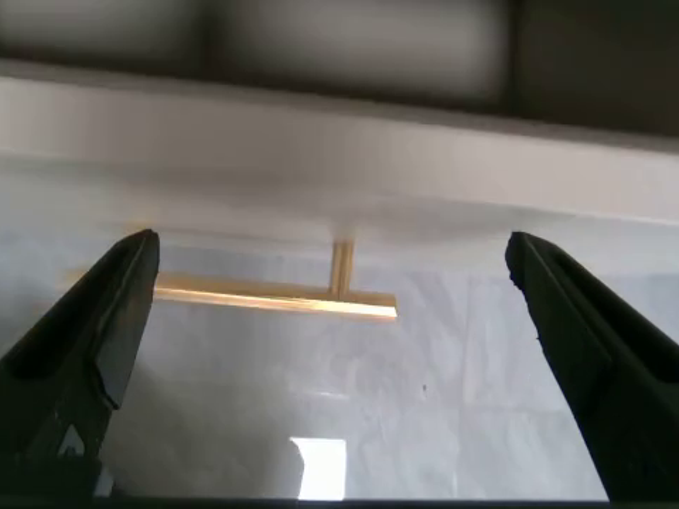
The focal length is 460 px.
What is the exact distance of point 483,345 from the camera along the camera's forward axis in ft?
2.153

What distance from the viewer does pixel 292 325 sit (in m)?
0.617

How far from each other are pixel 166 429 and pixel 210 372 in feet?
0.300

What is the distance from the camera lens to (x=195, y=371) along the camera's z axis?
1.942 feet

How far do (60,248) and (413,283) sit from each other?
480 mm

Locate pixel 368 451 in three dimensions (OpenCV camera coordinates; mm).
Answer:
(37, 260, 614)

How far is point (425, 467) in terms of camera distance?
625mm

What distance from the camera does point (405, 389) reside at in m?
0.631

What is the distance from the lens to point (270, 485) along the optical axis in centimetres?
59.4

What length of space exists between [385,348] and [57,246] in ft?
1.510

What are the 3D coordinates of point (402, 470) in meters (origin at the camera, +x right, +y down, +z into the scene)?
(0.082, 0.285, 0.620)

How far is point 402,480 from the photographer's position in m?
0.618

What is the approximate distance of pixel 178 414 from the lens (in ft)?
1.924

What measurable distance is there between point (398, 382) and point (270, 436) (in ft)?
0.600

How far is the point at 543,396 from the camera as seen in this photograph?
0.663 metres

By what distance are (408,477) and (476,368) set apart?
0.563ft

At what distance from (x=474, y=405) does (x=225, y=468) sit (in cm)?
34.3

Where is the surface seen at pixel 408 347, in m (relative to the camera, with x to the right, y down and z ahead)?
(0.092, 0.126, 0.638)
